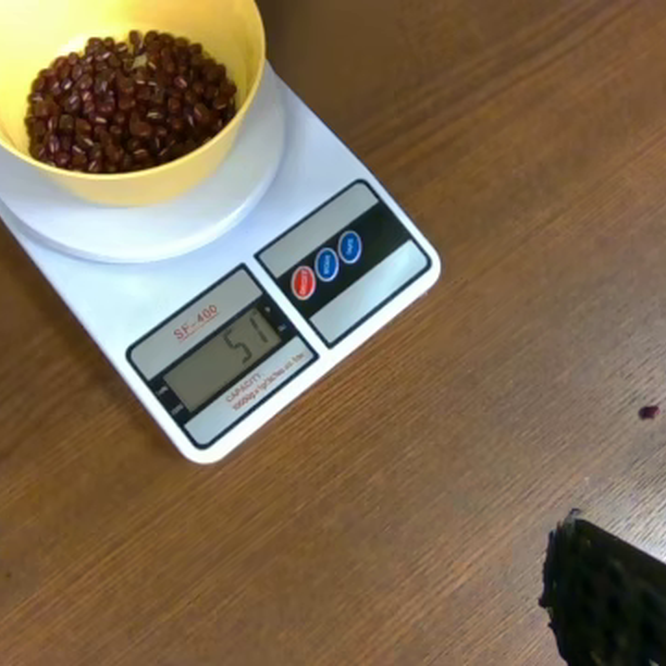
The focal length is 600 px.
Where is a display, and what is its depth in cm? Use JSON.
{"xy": [245, 341], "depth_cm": 27.1}
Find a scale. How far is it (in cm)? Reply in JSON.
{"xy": [228, 285], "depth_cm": 27.4}
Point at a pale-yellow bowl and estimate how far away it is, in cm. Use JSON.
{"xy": [19, 34], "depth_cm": 25.5}
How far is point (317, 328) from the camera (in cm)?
27.6
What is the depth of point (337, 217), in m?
0.288
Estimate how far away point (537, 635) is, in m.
0.259
